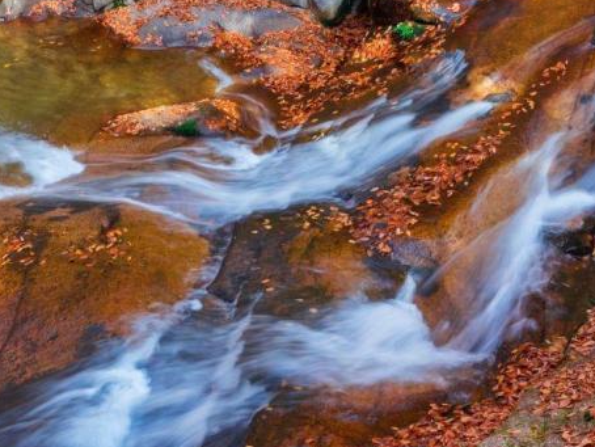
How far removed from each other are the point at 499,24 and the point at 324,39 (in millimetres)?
4180

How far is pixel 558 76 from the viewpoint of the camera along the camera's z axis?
935 cm

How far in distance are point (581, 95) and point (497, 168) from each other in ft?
5.45

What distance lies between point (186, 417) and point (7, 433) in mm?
1776

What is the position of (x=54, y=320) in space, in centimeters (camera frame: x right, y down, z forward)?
(-279, 111, 701)

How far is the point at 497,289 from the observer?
7204 mm

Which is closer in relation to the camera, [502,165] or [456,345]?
[456,345]

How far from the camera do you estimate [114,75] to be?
12.9 metres

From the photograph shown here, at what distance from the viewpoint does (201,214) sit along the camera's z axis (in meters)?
9.01

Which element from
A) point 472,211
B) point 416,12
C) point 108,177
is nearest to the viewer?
point 472,211

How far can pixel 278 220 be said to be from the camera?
343 inches

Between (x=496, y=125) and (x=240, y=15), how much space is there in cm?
730

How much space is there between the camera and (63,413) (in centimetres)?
609

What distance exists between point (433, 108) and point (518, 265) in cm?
342

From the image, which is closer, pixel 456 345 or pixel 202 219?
pixel 456 345

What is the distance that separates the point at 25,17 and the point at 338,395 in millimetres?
13558

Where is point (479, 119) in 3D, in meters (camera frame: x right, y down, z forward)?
(2.48, -1.41, 9.27)

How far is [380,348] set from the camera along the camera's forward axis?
6.68 metres

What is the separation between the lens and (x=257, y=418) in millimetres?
5842

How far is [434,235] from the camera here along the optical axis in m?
7.80

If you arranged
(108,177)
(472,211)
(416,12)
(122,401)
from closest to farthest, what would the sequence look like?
(122,401) < (472,211) < (108,177) < (416,12)

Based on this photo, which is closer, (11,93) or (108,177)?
(108,177)

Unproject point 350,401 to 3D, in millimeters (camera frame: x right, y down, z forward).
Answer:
(498, 1688, 5998)
